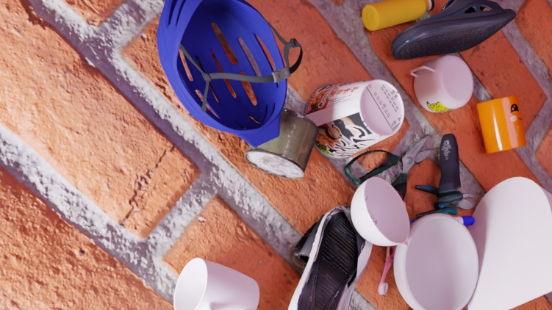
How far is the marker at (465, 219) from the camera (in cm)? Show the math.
Edges: (410, 221), (475, 221)
True size across the view: about 11.6 cm
Size in pixels = 475 - 410 = 65 px
Focal length: about 670 px
Distance from the camera = focal length * true size / size in pixels = 670 * 11.6 / 65 = 119.6 cm
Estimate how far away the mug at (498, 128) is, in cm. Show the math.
Edges: (496, 98), (506, 150)
True size across the view: about 10.1 cm
Size in pixels = sqrt((506 - 496)^2 + (150 - 98)^2) = 53 px
Distance from the camera = focal length * true size / size in pixels = 670 * 10.1 / 53 = 127.7 cm
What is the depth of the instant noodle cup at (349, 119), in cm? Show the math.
Edges: (305, 115), (404, 115)
True size across the view: about 15.4 cm
Size in pixels = 404 - 305 = 99 px
Distance from the camera = focal length * true size / size in pixels = 670 * 15.4 / 99 = 104.2 cm
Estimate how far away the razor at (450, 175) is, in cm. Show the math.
Edges: (447, 133), (450, 207)
True size across the view: about 13.2 cm
Size in pixels = sqrt((450 - 447)^2 + (207 - 133)^2) = 74 px
Distance from the camera = focal length * true size / size in pixels = 670 * 13.2 / 74 = 119.5 cm
